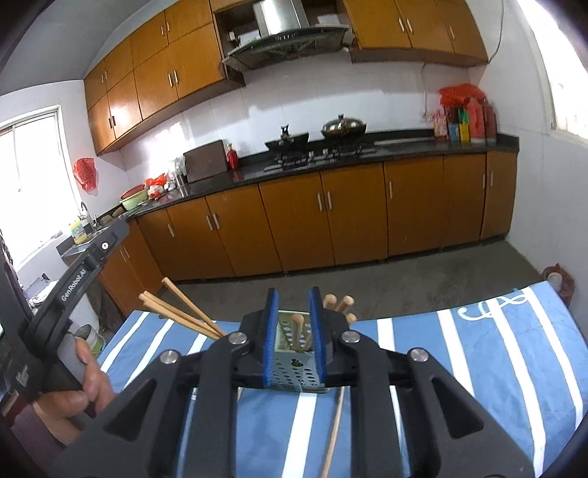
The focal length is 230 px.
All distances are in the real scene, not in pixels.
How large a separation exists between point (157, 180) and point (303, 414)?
7.256 ft

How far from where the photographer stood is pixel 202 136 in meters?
1.728

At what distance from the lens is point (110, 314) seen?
1288 mm

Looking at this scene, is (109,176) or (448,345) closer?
(448,345)

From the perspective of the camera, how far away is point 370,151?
4.205 ft

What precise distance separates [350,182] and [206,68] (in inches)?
48.96

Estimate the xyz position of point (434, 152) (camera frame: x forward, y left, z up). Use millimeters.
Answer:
(1078, -836, 518)

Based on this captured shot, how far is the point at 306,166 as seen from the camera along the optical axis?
4.111ft

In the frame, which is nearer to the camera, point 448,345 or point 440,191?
point 448,345

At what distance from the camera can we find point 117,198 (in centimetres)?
184.6

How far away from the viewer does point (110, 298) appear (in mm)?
1212

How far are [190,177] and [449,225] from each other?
2111mm

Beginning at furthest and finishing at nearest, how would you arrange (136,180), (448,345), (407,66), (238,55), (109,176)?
(136,180) → (109,176) → (407,66) → (238,55) → (448,345)

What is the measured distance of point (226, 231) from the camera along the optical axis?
1492mm

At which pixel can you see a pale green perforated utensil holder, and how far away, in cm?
(294, 371), 26.8 cm

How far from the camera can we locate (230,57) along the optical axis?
104.9 cm

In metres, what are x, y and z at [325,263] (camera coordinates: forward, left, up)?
(1.539, -0.224, -0.162)

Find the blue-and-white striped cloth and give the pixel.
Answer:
(478, 353)

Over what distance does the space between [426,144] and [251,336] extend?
5.423ft
